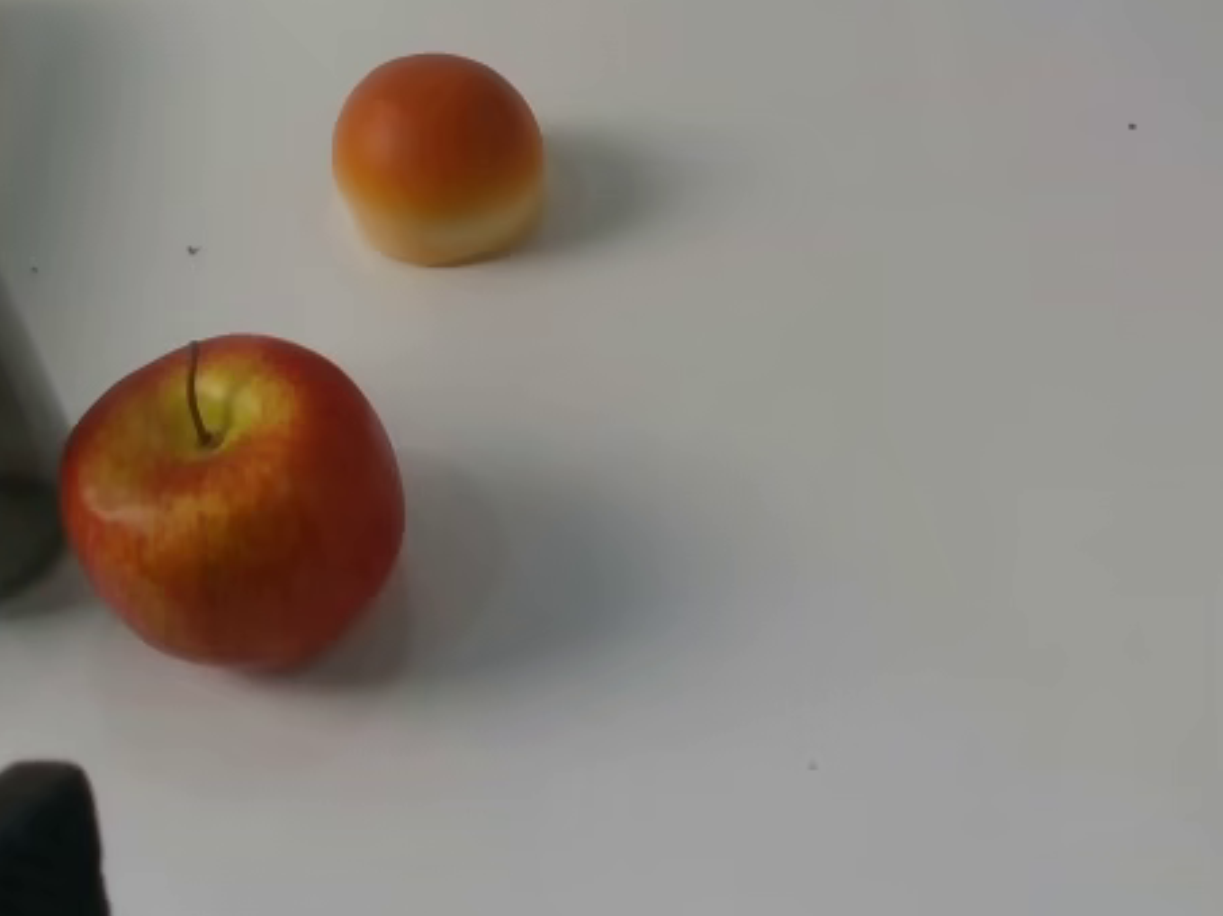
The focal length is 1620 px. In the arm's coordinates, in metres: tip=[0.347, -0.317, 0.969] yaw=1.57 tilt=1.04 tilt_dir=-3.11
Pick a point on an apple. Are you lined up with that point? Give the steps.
Apple: pixel (233, 503)
Going straight down, the gripper lands: below the image
Gap right in the image ≈ -0.116 m
Gap up in the image ≈ 0.159 m
Image right, in the arm's axes = (cos(yaw), sin(yaw)) = (cos(1.57), sin(1.57)) = (0.001, 1.000)
Image up, in the arm's axes = (-sin(yaw), cos(yaw)) = (-1.000, 0.001)
Move = gap right × image right + gap up × image up = -0.116 × (0.001, 1.000) + 0.159 × (-1.000, 0.001) = (-0.159, -0.116) m
Target = tip + move = (0.347, -0.317) + (-0.159, -0.116) = (0.188, -0.433) m
Distance to move = √((-0.159)² + (-0.116)²) = 0.197 m
Lined up (within 0.02 m)? 0.197 ≥ 0.02, so no
